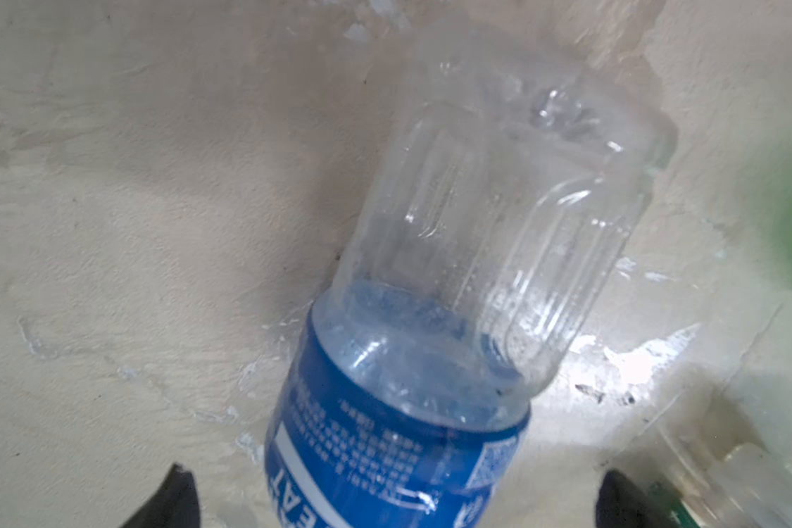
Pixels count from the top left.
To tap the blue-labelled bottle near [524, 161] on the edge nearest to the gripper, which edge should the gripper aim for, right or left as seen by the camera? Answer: Left.
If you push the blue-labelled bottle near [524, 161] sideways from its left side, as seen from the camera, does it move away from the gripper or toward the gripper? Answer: Away from the gripper.
